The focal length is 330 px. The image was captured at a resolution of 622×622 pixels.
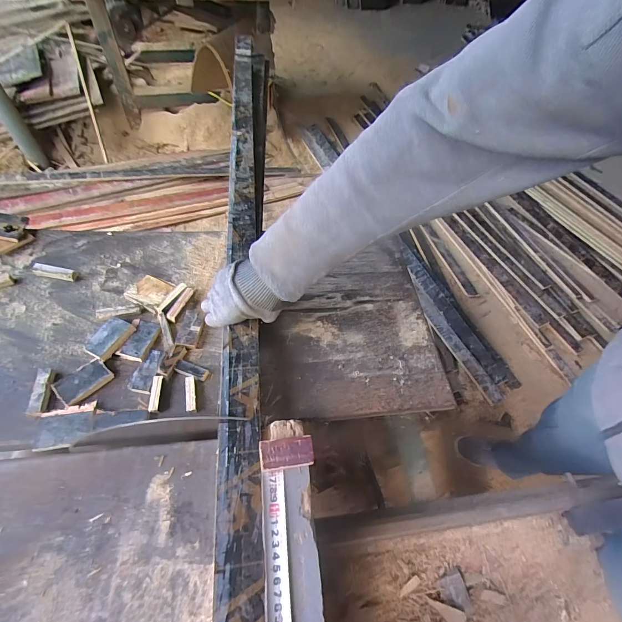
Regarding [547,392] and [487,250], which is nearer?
[547,392]

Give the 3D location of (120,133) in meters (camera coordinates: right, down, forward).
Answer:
(-0.989, -0.920, 1.729)

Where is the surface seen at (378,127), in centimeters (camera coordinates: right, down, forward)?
(6.6, -17.9, 32.5)

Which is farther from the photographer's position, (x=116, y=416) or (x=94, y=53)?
(x=94, y=53)

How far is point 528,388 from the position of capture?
1360mm

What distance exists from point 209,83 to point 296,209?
169.7 cm

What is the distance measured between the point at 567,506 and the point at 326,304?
470 mm

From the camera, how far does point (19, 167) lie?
1.430 metres

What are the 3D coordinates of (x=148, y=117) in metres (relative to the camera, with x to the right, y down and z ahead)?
(-0.849, -1.011, 1.737)

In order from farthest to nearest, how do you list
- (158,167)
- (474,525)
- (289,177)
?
(289,177), (158,167), (474,525)

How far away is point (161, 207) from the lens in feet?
5.243

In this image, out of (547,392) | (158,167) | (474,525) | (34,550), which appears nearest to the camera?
(34,550)

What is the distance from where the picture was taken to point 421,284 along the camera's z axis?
1587 mm

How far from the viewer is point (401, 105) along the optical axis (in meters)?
0.301

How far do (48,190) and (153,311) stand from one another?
132.8cm

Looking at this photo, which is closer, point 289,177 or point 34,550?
point 34,550

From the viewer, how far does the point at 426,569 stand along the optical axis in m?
0.441

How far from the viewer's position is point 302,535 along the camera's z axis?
35.5 cm

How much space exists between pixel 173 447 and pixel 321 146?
2155 mm

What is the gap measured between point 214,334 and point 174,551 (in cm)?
28.4

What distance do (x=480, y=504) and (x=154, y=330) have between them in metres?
0.560

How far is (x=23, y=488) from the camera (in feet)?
1.275

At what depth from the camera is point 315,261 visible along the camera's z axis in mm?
404
